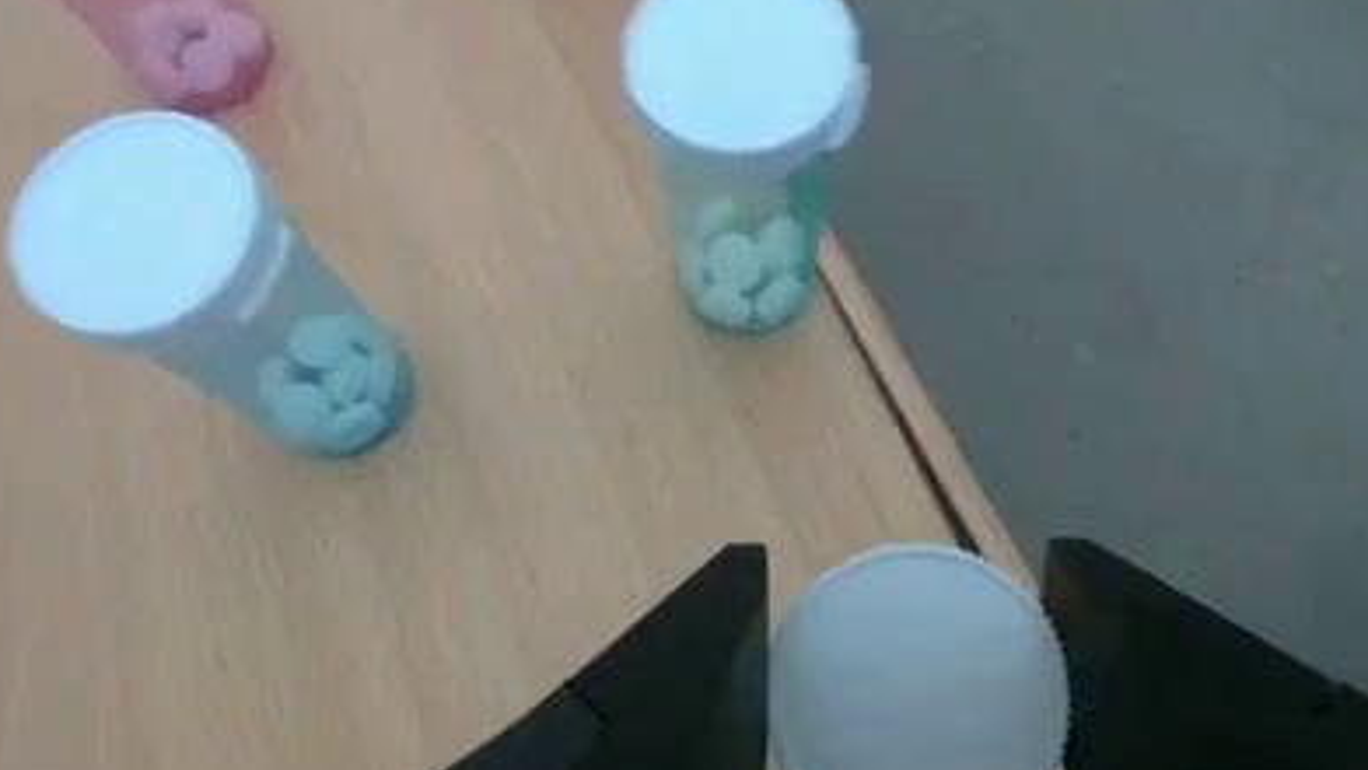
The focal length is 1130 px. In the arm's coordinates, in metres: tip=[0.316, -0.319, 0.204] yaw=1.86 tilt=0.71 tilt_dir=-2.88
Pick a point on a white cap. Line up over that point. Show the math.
White cap: pixel (914, 698)
Going straight down, the gripper lands at: (901, 584)
Gap right in the image ≈ 0.000 m
Gap up in the image ≈ -0.011 m
Image right, in the arm's axes = (cos(yaw), sin(yaw)) = (cos(1.86), sin(1.86)) = (-0.285, 0.958)
Image up, in the arm's axes = (-sin(yaw), cos(yaw)) = (-0.958, -0.285)
Move = gap right × image right + gap up × image up = 0.000 × (-0.285, 0.958) + (-0.011) × (-0.958, -0.285) = (0.011, 0.003) m
Goal = tip + move = (0.316, -0.319) + (0.011, 0.003) = (0.327, -0.316) m
Length of the move = √(0.011² + 0.003²) = 0.011 m
Already lined up (within 0.02 m)? 0.011 < 0.02, so yes
